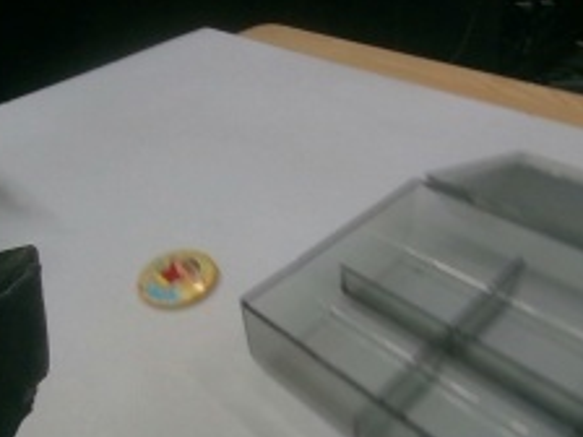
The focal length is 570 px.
estimated width of the pin badge at 175,282 = 0.045 meters
